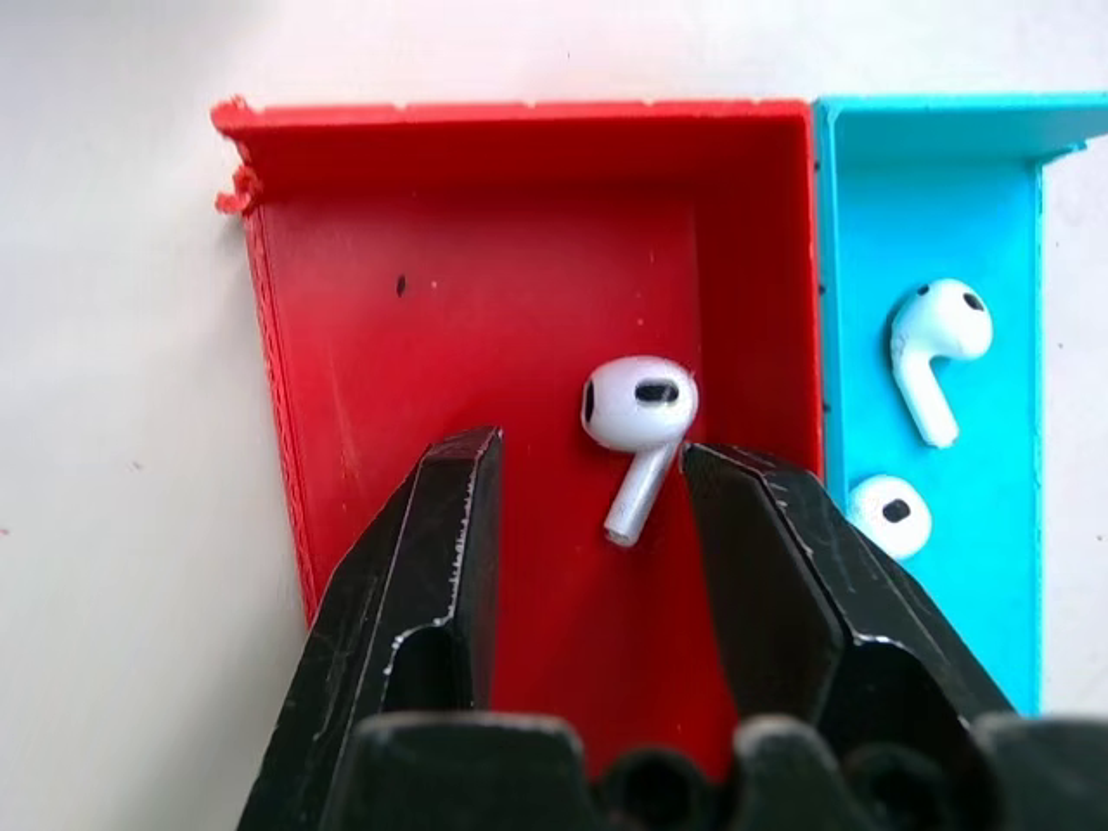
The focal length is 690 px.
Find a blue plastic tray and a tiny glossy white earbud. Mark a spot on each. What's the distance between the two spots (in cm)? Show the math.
Blue plastic tray: at (966, 203), depth ≈ 12.8 cm
Tiny glossy white earbud: at (887, 509), depth ≈ 12.2 cm
Offset across the image ≈ 6.0 cm
Depth offset = 12.8 − 12.2 = 0.6 cm
Straight-line distance = √(offset across the image² + depth offset²) = √(6.0² + 0.6²) = 6.0 cm
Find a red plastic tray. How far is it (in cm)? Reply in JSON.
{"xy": [456, 258], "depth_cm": 10.8}
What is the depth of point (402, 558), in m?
0.066
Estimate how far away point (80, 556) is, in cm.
10.1
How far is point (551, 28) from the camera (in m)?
0.115
